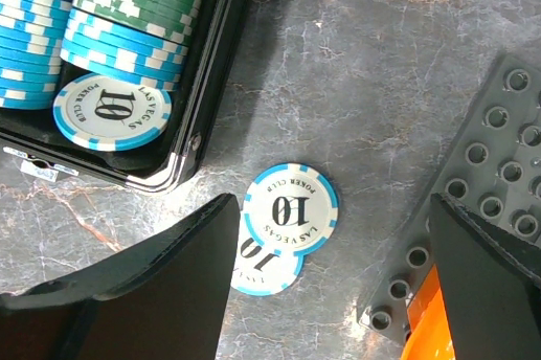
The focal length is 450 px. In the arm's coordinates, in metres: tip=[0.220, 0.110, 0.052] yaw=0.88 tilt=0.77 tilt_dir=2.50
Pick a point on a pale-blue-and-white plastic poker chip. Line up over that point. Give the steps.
Pale-blue-and-white plastic poker chip: at (292, 206)
Spot straight below the gripper: (340, 178)
Offset right in the picture ≈ -0.020 m
Offset up in the picture ≈ -0.012 m
Picture right, in the arm's axes = (cos(yaw), sin(yaw)) = (cos(0.88), sin(0.88)) = (0.637, 0.771)
Picture up, in the arm's axes = (-sin(yaw), cos(yaw)) = (-0.771, 0.637)
Move = offset right · picture right + offset up · picture up = -0.020 · (0.637, 0.771) + (-0.012) · (-0.771, 0.637) = (-0.003, -0.023) m
Goal = tip + move = (0.220, 0.110) + (-0.003, -0.023) = (0.217, 0.087) m
Distance to move = √((-0.003)² + (-0.023)²) = 0.023 m
Lined up before the move (within 0.02 m)? 0.023 ≥ 0.02, so no
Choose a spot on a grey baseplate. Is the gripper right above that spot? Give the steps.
Grey baseplate: at (530, 133)
Spot straight below the gripper: (340, 178)
Offset right in the picture ≈ 0.076 m
Offset up in the picture ≈ 0.020 m
Picture right, in the arm's axes = (cos(yaw), sin(yaw)) = (cos(0.88), sin(0.88)) = (0.637, 0.771)
Picture up, in the arm's axes = (-sin(yaw), cos(yaw)) = (-0.771, 0.637)
Move = offset right · picture right + offset up · picture up = 0.076 · (0.637, 0.771) + 0.020 · (-0.771, 0.637) = (0.033, 0.071) m
Goal = tip + move = (0.220, 0.110) + (0.033, 0.071) = (0.253, 0.181) m
Distance to move = √(0.033² + 0.071²) = 0.078 m
Lined up (within 0.02 m)? 0.078 ≥ 0.02, so no
